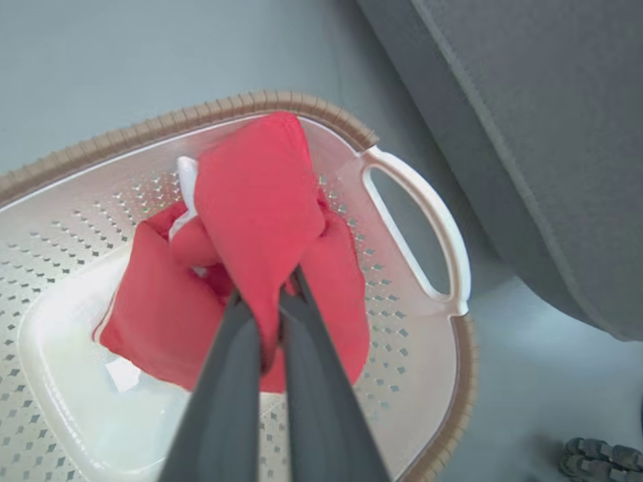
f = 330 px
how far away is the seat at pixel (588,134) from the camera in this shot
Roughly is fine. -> 236 millimetres
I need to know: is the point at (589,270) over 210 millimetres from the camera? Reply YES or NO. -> YES
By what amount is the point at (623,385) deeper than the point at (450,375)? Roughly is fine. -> 277 millimetres
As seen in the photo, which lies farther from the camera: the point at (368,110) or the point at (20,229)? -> The point at (368,110)
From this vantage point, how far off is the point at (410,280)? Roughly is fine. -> 224 millimetres
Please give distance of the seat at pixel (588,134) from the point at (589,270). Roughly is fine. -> 109 millimetres
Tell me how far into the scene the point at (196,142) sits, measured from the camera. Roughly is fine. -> 183 millimetres
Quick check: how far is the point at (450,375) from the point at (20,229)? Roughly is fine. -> 258 millimetres
